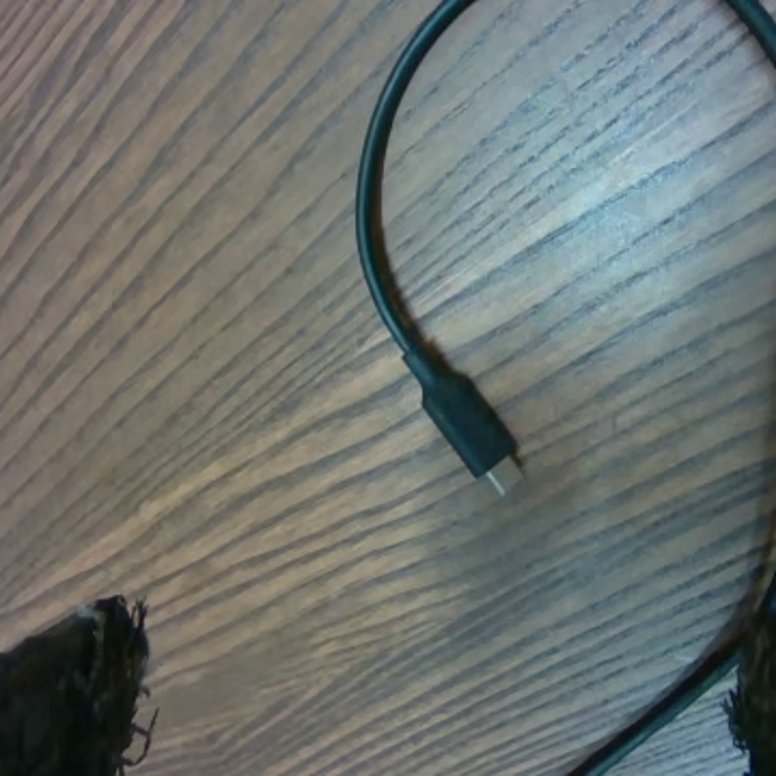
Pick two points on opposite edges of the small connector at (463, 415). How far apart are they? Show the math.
True size ≈ 3.9 cm
Endpoints: (419, 356), (514, 484)
Apparent size = √((514 - 419)² + (484 - 356)²) = 159 px
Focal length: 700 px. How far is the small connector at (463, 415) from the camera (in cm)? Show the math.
Distance from the camera = focal length · true size / apparent size = 700 · 3.9 / 159 = 17.2 cm
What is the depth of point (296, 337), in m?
0.187
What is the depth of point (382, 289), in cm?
17.4
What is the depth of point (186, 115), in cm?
18.6
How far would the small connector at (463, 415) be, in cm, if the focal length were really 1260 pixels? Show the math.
Distance from the camera = focal length · true size / apparent size = 1260 · 3.9 / 159 = 30.9 cm
